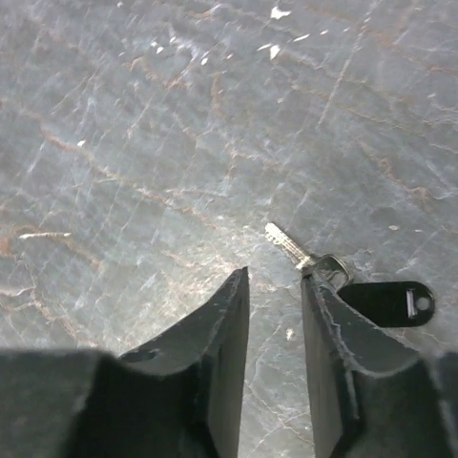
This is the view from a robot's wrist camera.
Operator check: the metal key near column 327, row 264 left or right of TCP?
Answer:
right
Robot self-check: advance 2 inches in gripper direction; still short of the metal key near column 327, row 264?
Answer:
no
